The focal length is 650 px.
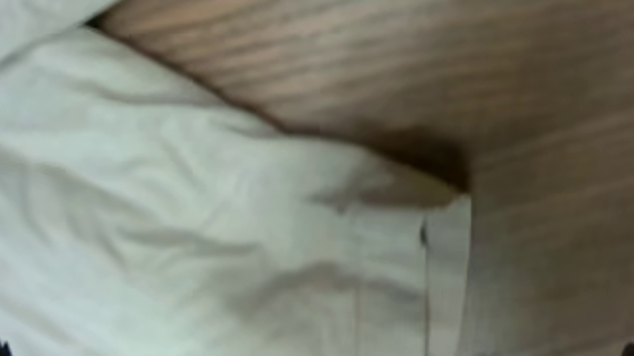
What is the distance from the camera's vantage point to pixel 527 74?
8.99 inches

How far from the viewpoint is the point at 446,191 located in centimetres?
24.6

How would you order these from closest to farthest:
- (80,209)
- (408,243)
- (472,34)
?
(472,34) → (408,243) → (80,209)

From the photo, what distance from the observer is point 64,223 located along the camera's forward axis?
0.921 ft

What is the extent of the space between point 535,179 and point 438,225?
0.040 metres

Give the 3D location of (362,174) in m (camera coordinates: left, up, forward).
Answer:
(-0.018, 0.002, 0.250)

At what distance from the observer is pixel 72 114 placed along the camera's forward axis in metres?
0.265

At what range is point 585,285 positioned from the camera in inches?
9.71

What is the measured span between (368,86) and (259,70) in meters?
0.042

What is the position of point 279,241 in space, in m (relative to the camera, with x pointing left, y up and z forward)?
(0.015, -0.025, 0.265)

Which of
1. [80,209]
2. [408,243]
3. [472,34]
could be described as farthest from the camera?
[80,209]

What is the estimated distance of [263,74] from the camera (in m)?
0.246

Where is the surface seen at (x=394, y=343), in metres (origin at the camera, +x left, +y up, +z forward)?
(-0.032, -0.067, 0.268)

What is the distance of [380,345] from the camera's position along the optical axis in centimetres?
27.0

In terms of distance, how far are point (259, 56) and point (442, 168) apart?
3.19 inches

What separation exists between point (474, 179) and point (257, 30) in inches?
3.90

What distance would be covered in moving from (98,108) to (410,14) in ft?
0.430

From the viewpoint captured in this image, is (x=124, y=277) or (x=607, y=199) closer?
(x=607, y=199)

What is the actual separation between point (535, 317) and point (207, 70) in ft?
0.523

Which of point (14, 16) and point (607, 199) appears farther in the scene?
point (14, 16)

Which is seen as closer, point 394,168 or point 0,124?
point 394,168

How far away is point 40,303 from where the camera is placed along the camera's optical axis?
0.294 m

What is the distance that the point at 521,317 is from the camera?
0.255 meters
